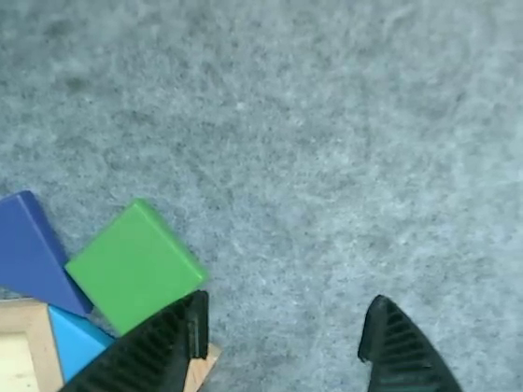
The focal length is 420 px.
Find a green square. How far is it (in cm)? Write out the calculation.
Position in the image: (135, 265)
Endpoints: (94, 303), (175, 238)
Apparent span = √((175 − 94)² + (303 − 238)²) = 104 px
Physical span ≈ 3.5 cm
Distance = focal length × physical span / apparent span = 420 × 3.5 / 104 = 14.1 cm
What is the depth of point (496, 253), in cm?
14.1
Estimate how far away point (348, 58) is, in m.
0.13
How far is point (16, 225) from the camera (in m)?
0.14
